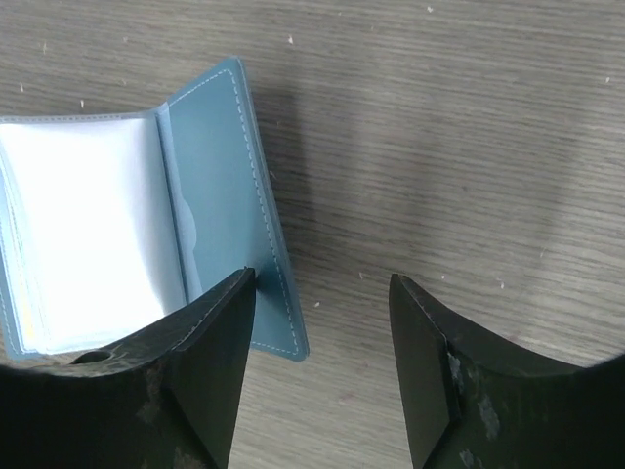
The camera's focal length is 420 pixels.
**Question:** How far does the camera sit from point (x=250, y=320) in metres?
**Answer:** about 0.152 metres

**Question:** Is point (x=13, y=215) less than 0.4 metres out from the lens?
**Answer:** yes

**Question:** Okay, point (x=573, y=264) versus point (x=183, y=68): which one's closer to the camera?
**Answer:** point (x=573, y=264)

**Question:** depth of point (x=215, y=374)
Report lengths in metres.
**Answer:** about 0.103 metres

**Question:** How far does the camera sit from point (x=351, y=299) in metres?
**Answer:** about 0.180 metres

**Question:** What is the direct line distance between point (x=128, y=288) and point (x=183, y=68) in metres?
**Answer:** about 0.098 metres

